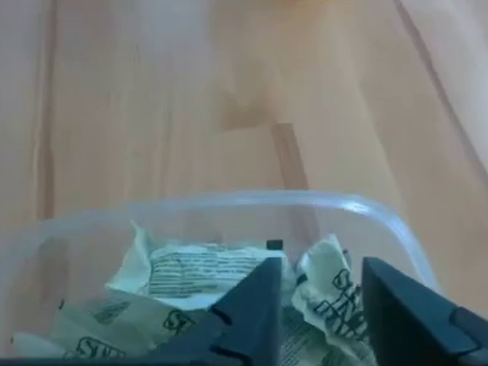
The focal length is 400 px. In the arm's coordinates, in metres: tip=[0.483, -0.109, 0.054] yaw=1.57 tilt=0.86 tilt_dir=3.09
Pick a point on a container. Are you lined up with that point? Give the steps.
Container: at (53, 267)
Spot straight below the gripper: (325, 293)
Gap right in the image ≈ -0.107 m
Gap up in the image ≈ 0.022 m
Image right, in the arm's axes = (cos(yaw), sin(yaw)) = (cos(1.57), sin(1.57)) = (0.001, 1.000)
Image up, in the arm's axes = (-sin(yaw), cos(yaw)) = (-1.000, 0.001)
Move = gap right * image right + gap up * image up = -0.107 * (0.001, 1.000) + 0.022 * (-1.000, 0.001) = (-0.022, -0.107) m
Target = tip + move = (0.483, -0.109) + (-0.022, -0.107) = (0.461, -0.216) m
Distance to move = sqrt((-0.022)^2 + (-0.107)^2) = 0.109 m
Lined up (within 0.02 m)? 0.109 >= 0.02, so no
